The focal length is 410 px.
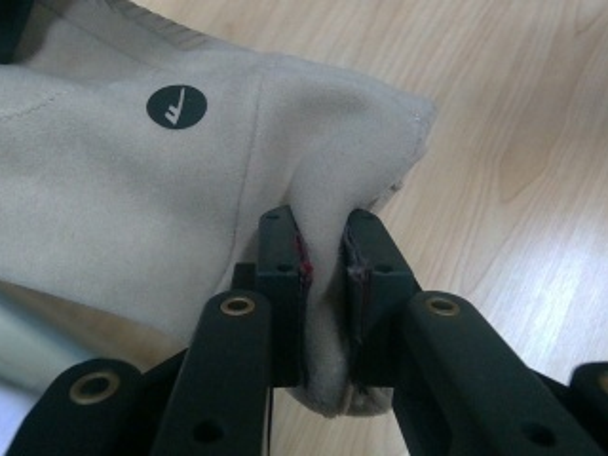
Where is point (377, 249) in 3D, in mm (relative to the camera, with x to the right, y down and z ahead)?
(15, 4, 85)

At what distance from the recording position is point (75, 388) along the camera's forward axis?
0.176ft

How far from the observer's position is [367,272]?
0.077m

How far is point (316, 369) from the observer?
8.5 cm

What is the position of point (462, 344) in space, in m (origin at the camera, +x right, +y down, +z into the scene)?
(0.024, 0.018, 0.064)

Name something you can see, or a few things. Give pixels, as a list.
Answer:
- round black logo (177, 107)

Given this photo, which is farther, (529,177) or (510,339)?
(529,177)

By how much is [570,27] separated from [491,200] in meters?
0.131

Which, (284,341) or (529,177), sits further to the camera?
(529,177)

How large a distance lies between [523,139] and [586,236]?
0.208 ft

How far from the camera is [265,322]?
6.7 cm

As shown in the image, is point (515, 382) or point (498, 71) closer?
point (515, 382)

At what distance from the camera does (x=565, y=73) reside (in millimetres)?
258

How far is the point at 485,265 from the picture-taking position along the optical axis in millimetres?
225

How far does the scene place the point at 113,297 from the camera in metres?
0.133

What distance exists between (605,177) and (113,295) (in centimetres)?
25.2

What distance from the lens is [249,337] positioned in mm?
63

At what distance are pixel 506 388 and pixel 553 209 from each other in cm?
20.9
